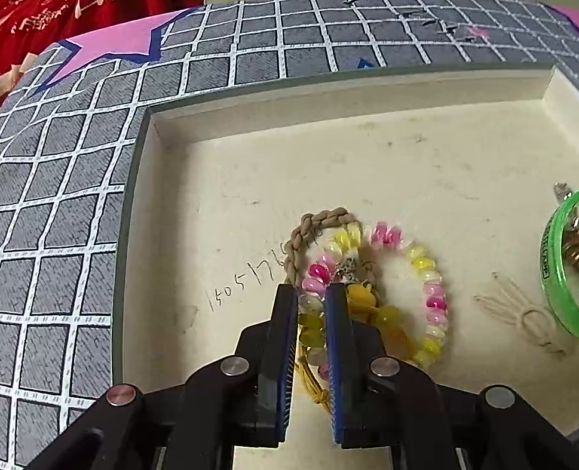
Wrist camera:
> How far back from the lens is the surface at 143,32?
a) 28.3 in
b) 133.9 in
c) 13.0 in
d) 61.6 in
c
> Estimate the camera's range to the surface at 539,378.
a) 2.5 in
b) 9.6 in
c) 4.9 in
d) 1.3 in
c
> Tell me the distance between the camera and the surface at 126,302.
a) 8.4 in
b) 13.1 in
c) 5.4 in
c
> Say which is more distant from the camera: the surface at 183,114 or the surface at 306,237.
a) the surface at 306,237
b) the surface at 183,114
b
